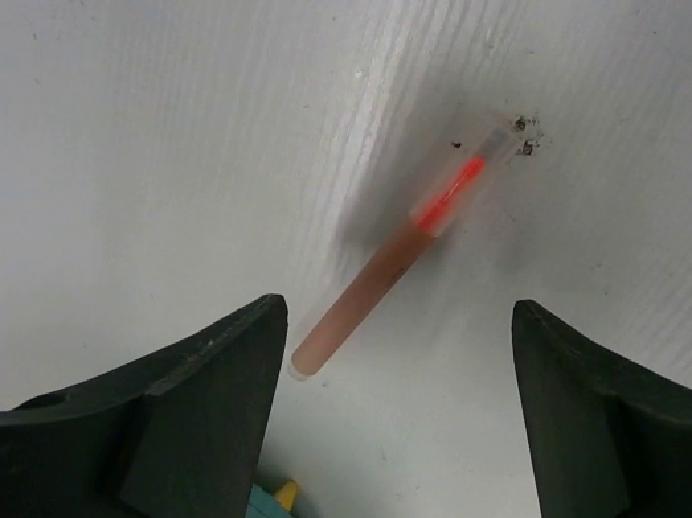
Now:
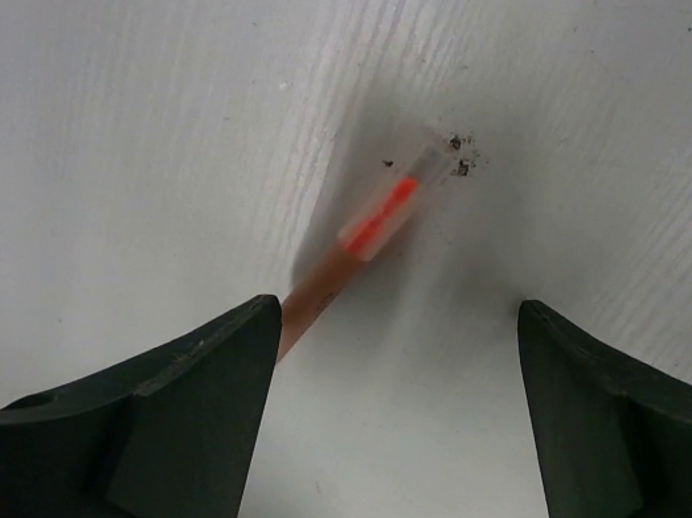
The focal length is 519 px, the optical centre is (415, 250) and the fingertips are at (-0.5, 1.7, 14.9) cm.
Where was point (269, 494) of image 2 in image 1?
[337, 460]
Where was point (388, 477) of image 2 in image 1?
[449, 446]
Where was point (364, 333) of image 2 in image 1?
[430, 307]
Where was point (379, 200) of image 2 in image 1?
[448, 179]
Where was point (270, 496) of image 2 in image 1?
[338, 461]
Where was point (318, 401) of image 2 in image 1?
[384, 373]
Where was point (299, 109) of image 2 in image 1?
[373, 95]
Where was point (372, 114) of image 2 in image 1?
[442, 98]
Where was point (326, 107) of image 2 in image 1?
[398, 93]
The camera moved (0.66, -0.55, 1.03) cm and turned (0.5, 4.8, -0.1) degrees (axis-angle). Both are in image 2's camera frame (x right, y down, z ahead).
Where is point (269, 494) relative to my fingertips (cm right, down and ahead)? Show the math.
Same point in image 1: (337, 460)
Lens distortion: small
Without the rotation = (337, 460) rotated by (-0.5, -4.8, 0.1) degrees = (291, 469)
Shift in y = 469 - 494 = -25 px
Pixels from centre = 469 - 250 = 219 px
Depth = (focal length × move down - pixels from centre × move ahead) / shift = (519 × (-0.55) - 219 × 1.03) / (-25) = (-285.45 - 225.57) / (-25) = -511.02 / (-25) = 20.4 cm
Right of the camera = (x - centre x) × depth / focal length = (269 - 415) × 20.4 / 519 = -5.7 cm
Down from the camera = (y - centre y) × depth / focal length = (494 - 250) × 20.4 / 519 = 9.6 cm
From the fingertips = (right, down, depth) - fingertips = (-5.7, 9.6, 20.4) - (-0.5, 1.7, 14.9) = (-5.2, 7.9, 5.5) cm
Between the fingers? no
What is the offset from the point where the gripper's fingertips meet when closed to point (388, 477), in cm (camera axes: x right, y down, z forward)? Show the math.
Same point in image 1: (449, 446)
Lens distortion: small
Without the rotation = (449, 446) rotated by (-0.5, -4.8, 0.1) degrees = (405, 451)
Shift in y = 451 - 477 = -26 px
Pixels from centre = 451 - 250 = 201 px
Depth = (focal length × move down - pixels from centre × move ahead) / shift = (519 × (-0.55) - 201 × 1.03) / (-26) = (-285.45 - 207.03) / (-26) = -492.48 / (-26) = 18.9 cm
Right of the camera = (x - centre x) × depth / focal length = (388 - 415) × 18.9 / 519 = -1.0 cm
Down from the camera = (y - centre y) × depth / focal length = (477 - 250) × 18.9 / 519 = 8.3 cm
From the fingertips = (right, down, depth) - fingertips = (-1.0, 8.3, 18.9) - (-0.5, 1.7, 14.9) = (-0.5, 6.6, 4.0) cm
Between the fingers? no
